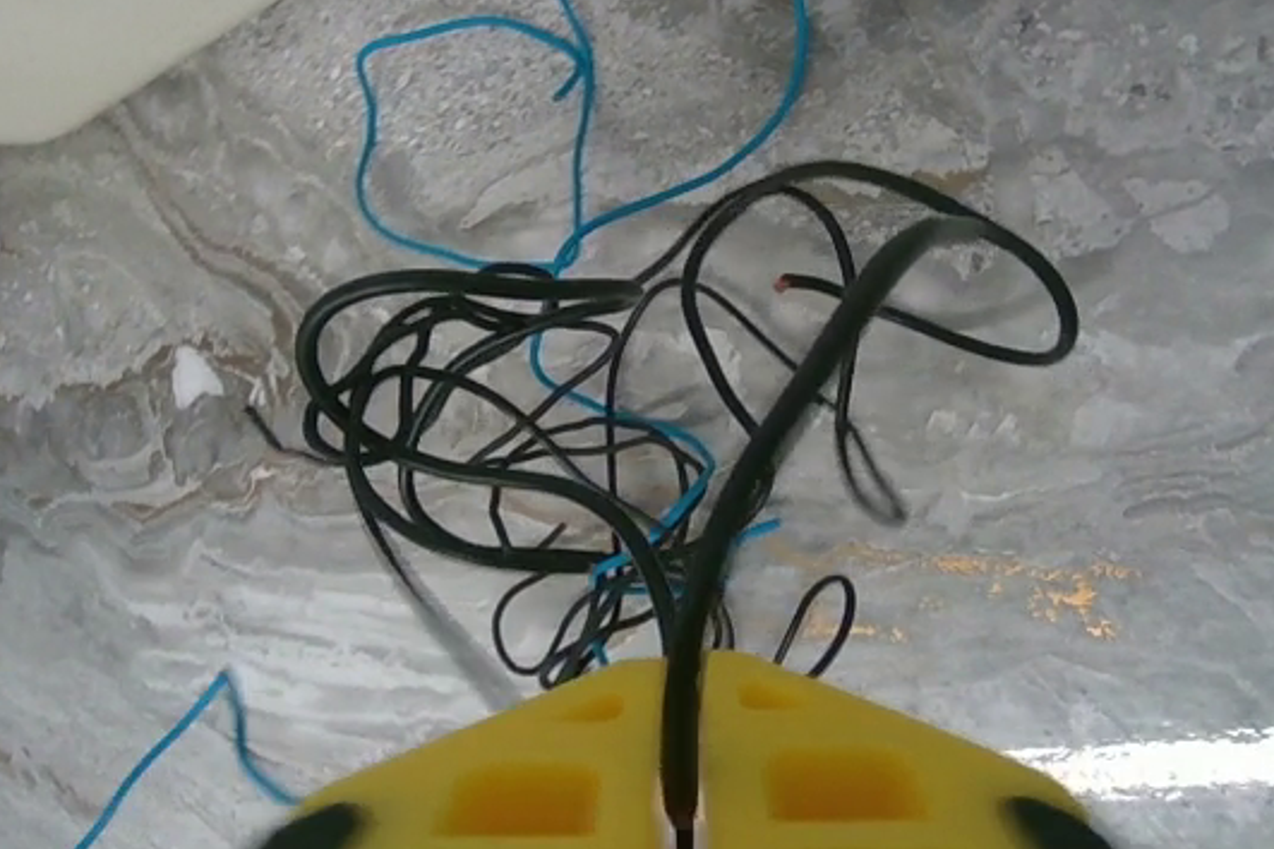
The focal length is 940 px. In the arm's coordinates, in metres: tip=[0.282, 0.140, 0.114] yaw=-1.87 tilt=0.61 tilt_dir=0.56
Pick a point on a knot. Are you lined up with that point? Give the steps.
Knot: pixel (519, 420)
Going straight down, the gripper lands at: (921, 498)
Gap right in the image ~ -0.093 m
Gap up in the image ~ 0.011 m
Image right, in the arm's axes = (cos(yaw), sin(yaw)) = (cos(-1.87), sin(-1.87)) = (-0.295, -0.956)
Image up, in the arm's axes = (-sin(yaw), cos(yaw)) = (0.956, -0.295)
Move = gap right * image right + gap up * image up = -0.093 * (-0.295, -0.956) + 0.011 * (0.956, -0.295) = (0.038, 0.086) m
Goal = tip + move = (0.282, 0.140) + (0.038, 0.086) = (0.320, 0.226) m
Length of the move = sqrt(0.038**2 + 0.086**2) = 0.094 m
Lined up (within 0.02 m)? 0.094 >= 0.02, so no
